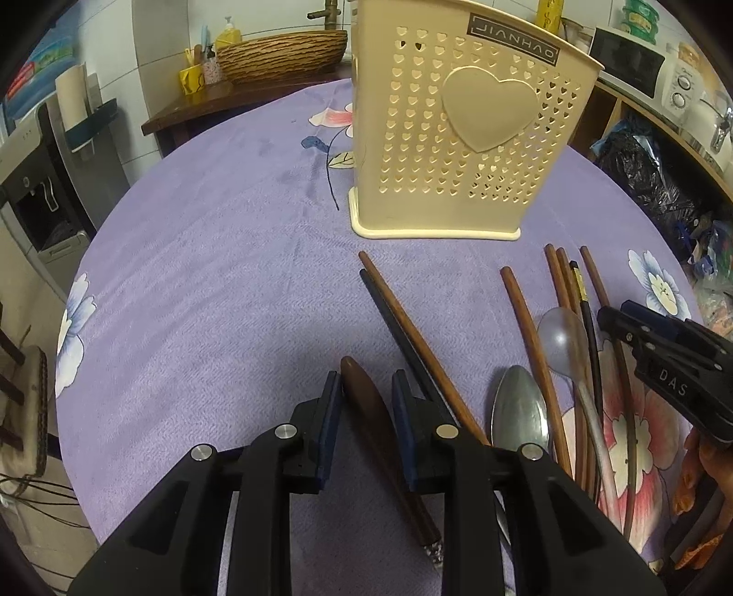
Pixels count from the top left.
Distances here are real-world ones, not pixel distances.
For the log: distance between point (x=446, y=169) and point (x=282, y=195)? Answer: 13cm
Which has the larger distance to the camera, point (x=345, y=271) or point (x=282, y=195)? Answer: Point (x=282, y=195)
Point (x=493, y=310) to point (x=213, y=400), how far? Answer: 16cm
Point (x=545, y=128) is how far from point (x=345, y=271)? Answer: 15cm
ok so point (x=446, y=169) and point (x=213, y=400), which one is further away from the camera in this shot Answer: Point (x=446, y=169)
